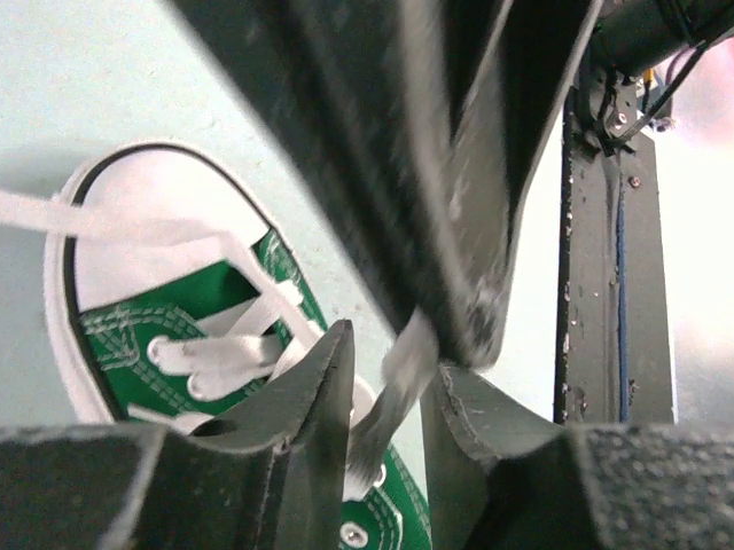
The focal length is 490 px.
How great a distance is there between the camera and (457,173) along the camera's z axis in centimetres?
6.4

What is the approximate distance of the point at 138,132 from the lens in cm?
21.9

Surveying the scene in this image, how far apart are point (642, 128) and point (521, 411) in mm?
477

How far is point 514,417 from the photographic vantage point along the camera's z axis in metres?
0.079

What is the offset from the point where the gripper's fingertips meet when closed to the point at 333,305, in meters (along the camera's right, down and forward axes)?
(-0.021, -0.003, 0.095)

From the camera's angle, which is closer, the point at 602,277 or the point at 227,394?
the point at 227,394

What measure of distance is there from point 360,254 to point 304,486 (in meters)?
0.034

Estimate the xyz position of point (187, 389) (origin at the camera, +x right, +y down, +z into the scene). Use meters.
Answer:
(-0.058, 0.037, 0.161)

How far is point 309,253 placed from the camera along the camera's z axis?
0.805 feet

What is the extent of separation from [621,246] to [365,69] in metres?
0.391

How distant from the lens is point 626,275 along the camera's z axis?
1.240 ft

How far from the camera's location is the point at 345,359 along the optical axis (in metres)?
0.123

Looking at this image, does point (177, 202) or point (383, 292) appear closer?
point (383, 292)

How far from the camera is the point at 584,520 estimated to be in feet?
0.108

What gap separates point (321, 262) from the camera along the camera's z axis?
24.8cm

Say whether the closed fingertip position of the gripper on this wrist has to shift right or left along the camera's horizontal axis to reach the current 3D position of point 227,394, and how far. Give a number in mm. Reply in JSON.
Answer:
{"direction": "left", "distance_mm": 49}

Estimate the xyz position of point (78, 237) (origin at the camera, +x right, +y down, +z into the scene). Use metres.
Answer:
(-0.094, -0.012, 0.164)

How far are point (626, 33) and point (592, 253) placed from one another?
20.6 centimetres

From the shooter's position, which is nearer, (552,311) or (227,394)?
(227,394)

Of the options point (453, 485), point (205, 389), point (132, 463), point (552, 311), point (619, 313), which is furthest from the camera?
point (619, 313)

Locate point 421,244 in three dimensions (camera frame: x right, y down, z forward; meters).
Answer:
(0.007, -0.004, 0.062)

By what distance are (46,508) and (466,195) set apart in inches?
2.14

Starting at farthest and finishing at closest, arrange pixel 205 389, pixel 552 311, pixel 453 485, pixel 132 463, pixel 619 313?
pixel 619 313, pixel 552 311, pixel 205 389, pixel 453 485, pixel 132 463

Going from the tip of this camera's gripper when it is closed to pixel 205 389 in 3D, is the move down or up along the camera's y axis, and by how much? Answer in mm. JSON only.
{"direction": "down", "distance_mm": 18}

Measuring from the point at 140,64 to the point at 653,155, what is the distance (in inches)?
17.29

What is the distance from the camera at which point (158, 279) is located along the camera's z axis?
16.7 centimetres

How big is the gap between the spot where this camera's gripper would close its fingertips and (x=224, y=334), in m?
0.055
